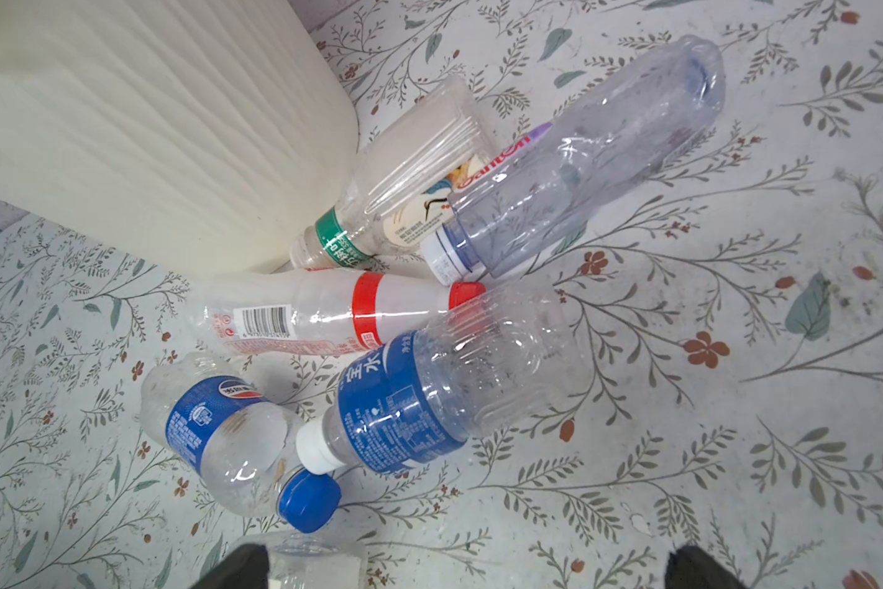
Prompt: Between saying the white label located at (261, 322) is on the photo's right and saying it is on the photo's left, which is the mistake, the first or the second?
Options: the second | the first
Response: the first

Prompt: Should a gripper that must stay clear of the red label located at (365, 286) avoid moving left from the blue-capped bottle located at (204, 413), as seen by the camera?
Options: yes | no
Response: no

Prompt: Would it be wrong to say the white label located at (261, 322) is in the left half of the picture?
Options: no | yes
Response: no

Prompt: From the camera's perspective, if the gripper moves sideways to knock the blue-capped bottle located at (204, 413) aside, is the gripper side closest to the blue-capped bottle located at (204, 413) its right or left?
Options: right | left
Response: left

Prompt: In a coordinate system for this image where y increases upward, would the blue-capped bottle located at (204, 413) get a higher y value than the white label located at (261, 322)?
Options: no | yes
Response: no

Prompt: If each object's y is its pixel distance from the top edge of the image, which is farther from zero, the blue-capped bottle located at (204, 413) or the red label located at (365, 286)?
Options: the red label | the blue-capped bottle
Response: the blue-capped bottle

